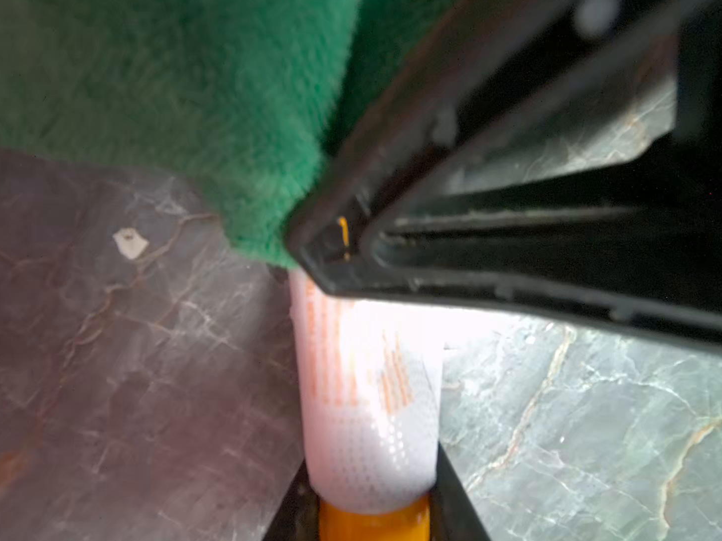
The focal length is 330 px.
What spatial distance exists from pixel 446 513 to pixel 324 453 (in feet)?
0.09

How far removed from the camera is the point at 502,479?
10.6 cm

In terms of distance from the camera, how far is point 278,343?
9.3cm

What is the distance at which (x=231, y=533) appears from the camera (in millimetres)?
103

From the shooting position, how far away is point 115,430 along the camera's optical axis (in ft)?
0.31

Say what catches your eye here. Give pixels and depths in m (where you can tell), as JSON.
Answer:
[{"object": "cloth", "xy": [148, 85]}, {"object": "toothpaste tube", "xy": [367, 411], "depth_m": 0.071}, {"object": "orange cap", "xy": [372, 537], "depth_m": 0.069}]

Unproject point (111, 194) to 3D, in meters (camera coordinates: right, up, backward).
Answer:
(-0.060, 0.017, -0.083)

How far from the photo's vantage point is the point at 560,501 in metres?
0.11

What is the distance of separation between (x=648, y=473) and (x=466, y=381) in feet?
0.24

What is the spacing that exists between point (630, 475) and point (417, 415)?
9.2 centimetres

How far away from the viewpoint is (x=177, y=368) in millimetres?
92

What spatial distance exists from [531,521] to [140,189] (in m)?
0.15

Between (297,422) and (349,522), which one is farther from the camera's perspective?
(297,422)

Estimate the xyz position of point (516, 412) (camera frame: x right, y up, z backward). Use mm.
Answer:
(48, -41, -102)

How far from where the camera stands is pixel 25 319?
0.09 m

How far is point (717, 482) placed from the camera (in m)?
0.11

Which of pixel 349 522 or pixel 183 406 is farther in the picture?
pixel 183 406
